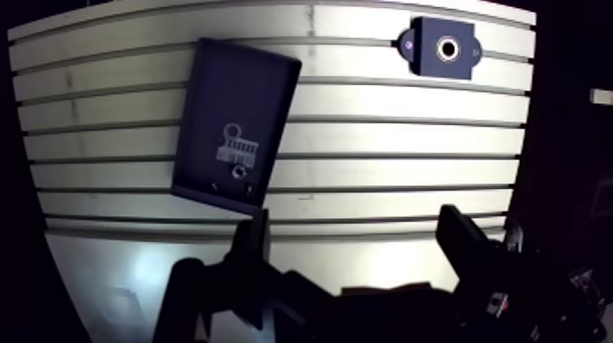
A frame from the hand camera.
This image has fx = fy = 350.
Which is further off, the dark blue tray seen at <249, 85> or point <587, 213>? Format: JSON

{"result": "point <587, 213>"}

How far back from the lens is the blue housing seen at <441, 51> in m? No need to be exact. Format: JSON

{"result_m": 0.38}

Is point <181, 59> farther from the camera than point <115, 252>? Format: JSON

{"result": false}

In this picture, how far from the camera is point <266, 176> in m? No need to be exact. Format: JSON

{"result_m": 0.45}

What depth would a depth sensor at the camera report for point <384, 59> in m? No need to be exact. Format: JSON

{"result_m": 0.41}

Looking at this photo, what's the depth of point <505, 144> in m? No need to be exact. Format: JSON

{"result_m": 0.46}

